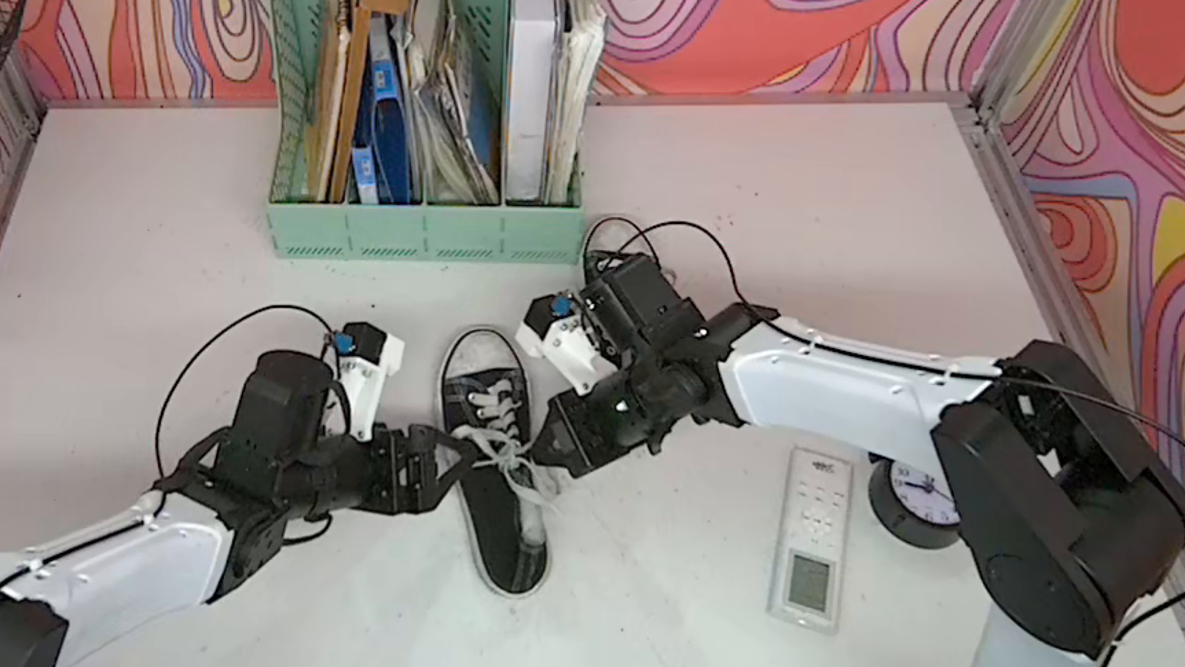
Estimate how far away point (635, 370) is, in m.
0.791
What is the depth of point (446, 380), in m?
0.961
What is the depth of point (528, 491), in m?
0.870
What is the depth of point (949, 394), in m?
0.532
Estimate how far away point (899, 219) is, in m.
1.117
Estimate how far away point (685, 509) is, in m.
0.907
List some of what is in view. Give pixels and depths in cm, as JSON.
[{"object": "white remote control", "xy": [807, 560], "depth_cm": 85.8}, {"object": "white book in organizer", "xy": [523, 182], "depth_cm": 110.0}, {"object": "green perforated file organizer", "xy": [298, 227], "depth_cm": 104.0}]
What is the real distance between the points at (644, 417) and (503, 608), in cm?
21.4
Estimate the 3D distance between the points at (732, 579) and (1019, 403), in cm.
40.1
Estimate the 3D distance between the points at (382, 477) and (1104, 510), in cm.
47.5
